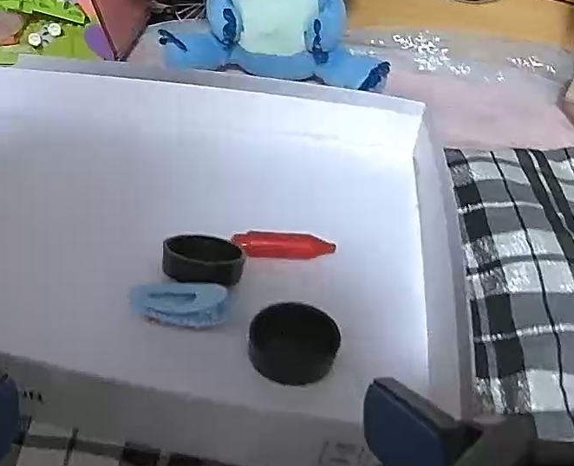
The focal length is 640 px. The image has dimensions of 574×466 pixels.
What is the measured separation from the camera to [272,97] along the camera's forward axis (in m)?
0.361

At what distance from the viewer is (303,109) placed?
14.27 inches

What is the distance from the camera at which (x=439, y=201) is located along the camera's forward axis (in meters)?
0.294

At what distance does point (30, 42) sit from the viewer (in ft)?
1.390

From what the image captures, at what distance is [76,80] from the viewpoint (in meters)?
0.361

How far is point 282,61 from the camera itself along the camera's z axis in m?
0.429

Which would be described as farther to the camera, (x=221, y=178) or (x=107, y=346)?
(x=221, y=178)

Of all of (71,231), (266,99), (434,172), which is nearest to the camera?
(71,231)

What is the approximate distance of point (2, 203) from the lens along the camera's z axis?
0.289 meters

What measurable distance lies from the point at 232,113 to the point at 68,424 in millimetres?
216

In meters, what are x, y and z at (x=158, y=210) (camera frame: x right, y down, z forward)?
(-0.060, -0.011, 0.299)

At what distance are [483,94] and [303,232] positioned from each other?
0.778ft

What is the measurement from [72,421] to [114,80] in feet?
0.743

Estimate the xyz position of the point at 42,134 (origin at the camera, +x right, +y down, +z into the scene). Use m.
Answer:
(-0.135, -0.055, 0.339)

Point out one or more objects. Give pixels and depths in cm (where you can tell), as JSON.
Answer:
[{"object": "red stick", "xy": [285, 246], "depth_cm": 28.1}, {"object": "open black ring-shaped lid", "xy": [203, 259]}]

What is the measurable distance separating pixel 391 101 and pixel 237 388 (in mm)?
200

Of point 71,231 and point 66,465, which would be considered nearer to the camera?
point 66,465

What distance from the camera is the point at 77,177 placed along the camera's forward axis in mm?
311
